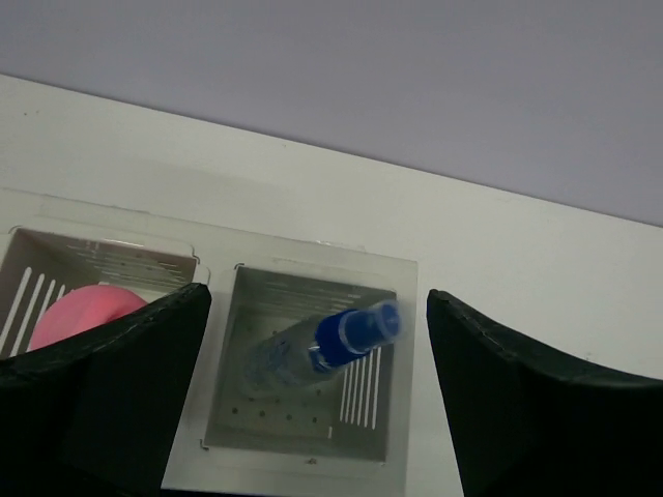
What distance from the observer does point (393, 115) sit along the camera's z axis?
1.016 feet

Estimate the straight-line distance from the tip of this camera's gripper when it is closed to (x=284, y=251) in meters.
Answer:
0.044

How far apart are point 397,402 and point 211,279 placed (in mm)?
97

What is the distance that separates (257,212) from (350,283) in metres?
0.160

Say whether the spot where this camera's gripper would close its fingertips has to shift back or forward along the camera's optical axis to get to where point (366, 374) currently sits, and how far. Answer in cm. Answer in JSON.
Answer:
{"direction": "forward", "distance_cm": 5.6}

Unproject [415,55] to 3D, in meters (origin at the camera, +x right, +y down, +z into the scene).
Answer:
(0.053, -0.123, 0.253)

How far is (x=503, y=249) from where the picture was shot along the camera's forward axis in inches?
14.43

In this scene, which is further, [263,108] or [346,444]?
[263,108]

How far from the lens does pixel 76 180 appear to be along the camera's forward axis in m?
0.303

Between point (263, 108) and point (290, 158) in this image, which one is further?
point (290, 158)

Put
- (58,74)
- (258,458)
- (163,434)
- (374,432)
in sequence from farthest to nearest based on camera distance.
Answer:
(58,74), (374,432), (258,458), (163,434)

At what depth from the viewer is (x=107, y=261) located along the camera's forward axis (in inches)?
7.44

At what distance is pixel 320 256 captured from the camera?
19.0 cm

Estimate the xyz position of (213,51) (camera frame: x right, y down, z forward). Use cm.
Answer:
(-7.9, -13.4, 27.0)

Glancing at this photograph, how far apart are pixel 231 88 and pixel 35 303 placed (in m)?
0.197

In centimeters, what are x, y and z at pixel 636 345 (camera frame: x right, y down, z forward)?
(27.9, 8.5, 36.8)

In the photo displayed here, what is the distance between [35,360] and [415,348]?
0.279m

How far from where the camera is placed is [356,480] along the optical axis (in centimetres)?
16.5

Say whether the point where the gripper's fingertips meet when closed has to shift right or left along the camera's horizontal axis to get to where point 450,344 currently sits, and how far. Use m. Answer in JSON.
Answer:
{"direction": "right", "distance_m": 0.041}

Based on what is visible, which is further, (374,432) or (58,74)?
(58,74)

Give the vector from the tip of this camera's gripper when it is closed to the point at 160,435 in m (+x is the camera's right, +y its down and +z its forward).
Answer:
(-0.042, 0.035, -0.036)

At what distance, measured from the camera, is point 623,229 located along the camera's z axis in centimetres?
40.4

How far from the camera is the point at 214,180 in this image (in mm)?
327

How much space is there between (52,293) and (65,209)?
53 millimetres

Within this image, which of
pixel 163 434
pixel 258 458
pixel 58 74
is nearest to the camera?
pixel 163 434

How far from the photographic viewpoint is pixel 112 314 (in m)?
0.138

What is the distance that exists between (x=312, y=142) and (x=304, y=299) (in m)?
0.186
